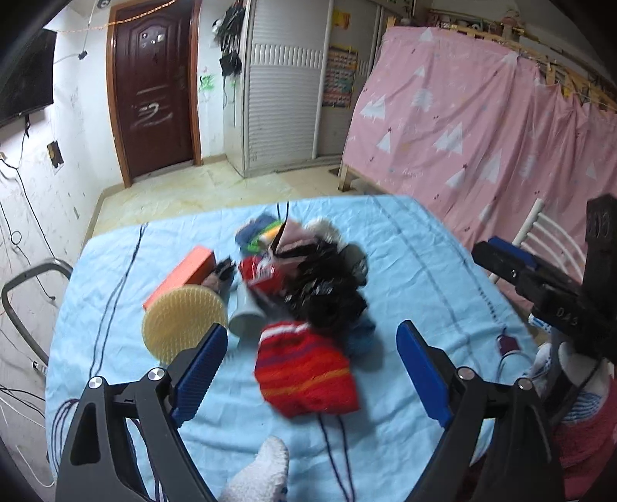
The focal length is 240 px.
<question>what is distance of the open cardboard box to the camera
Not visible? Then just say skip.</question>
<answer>skip</answer>
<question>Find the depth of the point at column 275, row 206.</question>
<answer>The camera is 33.8 centimeters from the point at column 275, row 206.</answer>
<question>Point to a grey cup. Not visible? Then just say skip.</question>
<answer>column 247, row 313</answer>
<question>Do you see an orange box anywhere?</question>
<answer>yes</answer>
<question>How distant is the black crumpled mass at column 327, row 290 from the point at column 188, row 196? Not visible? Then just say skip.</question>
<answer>196.2 centimeters or so.</answer>
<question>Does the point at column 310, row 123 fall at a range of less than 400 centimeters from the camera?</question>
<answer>yes</answer>
